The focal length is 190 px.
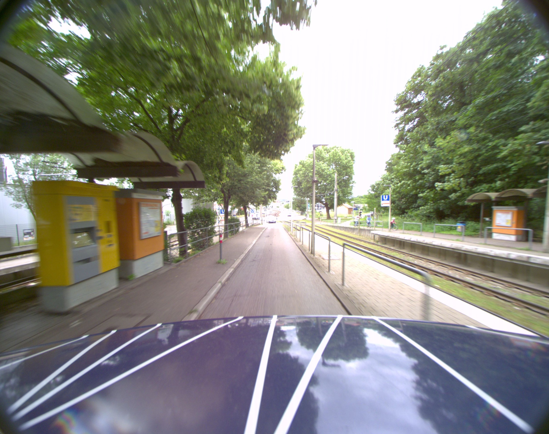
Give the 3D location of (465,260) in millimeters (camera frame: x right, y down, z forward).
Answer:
(9798, 2108, 9961)

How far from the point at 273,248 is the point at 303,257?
3069 millimetres

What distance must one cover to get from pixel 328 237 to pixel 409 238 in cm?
988

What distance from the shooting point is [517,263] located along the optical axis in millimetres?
7195

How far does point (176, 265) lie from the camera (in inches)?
243

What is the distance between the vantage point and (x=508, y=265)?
7.51 m

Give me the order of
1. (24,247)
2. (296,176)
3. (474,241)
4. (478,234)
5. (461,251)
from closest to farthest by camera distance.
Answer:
1. (24,247)
2. (461,251)
3. (474,241)
4. (478,234)
5. (296,176)

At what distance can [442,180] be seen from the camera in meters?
16.9

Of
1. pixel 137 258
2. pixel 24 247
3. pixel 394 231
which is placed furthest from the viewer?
pixel 394 231

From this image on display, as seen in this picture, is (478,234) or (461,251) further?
(478,234)

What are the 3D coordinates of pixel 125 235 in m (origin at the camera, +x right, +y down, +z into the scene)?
(-3.19, 0.35, 4.10)

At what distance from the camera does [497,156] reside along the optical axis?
11731 millimetres

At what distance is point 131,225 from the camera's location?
13.6 ft

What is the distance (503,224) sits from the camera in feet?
36.3

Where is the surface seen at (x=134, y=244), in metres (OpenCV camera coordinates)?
(-3.11, 0.56, 4.24)

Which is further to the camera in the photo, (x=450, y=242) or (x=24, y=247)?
(x=450, y=242)

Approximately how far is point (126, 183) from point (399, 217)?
29.5 m

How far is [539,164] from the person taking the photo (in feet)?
34.0

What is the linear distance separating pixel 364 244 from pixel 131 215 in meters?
18.5

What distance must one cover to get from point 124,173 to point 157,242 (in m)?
2.11

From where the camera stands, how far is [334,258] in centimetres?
797

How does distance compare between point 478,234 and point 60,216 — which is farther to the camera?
point 478,234

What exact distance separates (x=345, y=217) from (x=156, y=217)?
64158 millimetres
